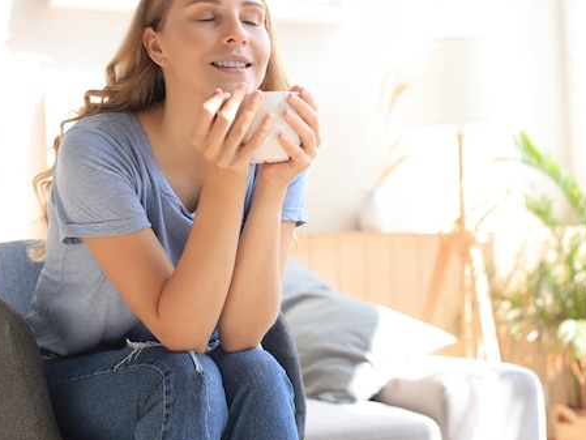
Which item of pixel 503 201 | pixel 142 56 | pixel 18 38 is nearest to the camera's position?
pixel 142 56

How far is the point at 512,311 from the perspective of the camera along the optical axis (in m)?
4.01

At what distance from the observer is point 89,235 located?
1703 millimetres

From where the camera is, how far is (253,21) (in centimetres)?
187

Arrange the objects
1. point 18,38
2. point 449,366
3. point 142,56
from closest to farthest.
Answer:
1. point 142,56
2. point 449,366
3. point 18,38

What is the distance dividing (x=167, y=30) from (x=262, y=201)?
32cm

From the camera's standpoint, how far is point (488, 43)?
12.4 ft

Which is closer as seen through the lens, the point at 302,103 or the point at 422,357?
the point at 302,103

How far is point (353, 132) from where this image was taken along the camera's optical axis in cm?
413

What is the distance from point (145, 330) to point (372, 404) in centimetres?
111

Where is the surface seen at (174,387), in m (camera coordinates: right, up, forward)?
(-0.15, -0.22, 1.58)

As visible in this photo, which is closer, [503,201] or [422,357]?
[422,357]

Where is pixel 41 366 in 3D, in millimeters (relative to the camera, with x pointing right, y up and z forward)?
(-366, -212, 1765)

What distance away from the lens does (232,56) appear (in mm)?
1799

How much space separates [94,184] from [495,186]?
9.49ft

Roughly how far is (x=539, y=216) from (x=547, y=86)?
2.51 feet

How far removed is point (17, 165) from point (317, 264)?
3.09 ft

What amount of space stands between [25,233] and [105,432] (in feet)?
6.28

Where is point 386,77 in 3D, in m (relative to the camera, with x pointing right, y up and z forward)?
(0.32, 0.49, 4.14)

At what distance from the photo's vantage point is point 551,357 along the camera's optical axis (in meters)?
3.85

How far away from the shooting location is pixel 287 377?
193cm

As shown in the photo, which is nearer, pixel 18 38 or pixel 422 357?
pixel 422 357

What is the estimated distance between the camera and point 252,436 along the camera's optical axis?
162 centimetres
